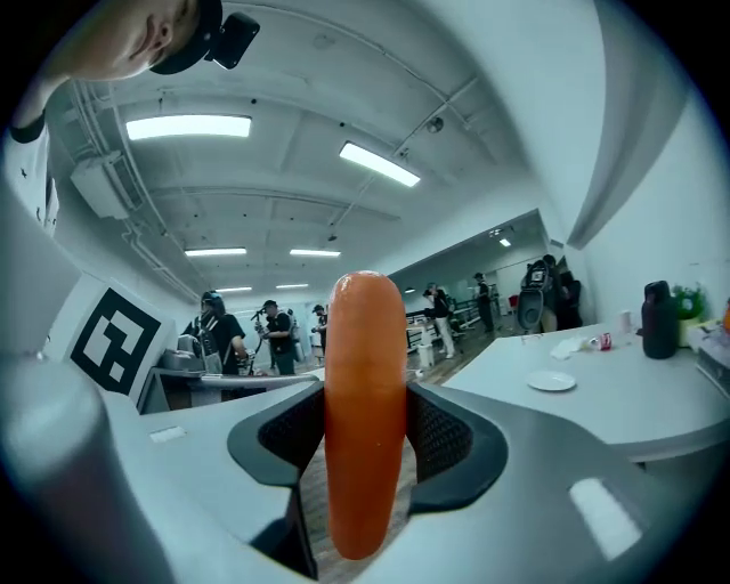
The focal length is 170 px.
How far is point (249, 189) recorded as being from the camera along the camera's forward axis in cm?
210.0

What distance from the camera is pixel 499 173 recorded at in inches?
78.65

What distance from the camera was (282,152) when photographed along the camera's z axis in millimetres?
1710

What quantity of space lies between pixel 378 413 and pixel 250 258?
5.337 meters

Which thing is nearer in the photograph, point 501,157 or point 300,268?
point 501,157

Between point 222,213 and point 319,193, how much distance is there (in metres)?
1.857

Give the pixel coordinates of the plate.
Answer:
(553, 380)

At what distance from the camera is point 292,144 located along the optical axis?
166.4 centimetres

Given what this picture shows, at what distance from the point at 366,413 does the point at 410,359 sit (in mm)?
3757

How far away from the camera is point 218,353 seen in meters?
1.066

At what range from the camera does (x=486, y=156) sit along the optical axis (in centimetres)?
200.4

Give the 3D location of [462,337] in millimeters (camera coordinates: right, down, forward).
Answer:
(2497, 1109, 4022)

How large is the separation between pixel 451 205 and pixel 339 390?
3.499 metres

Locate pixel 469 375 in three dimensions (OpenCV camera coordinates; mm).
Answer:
(438, 345, 623)

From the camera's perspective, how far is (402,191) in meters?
2.886

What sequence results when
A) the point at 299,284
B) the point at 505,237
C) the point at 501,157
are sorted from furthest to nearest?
the point at 299,284 → the point at 505,237 → the point at 501,157

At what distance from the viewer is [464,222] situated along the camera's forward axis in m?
2.586

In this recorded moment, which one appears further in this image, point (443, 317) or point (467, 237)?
point (443, 317)
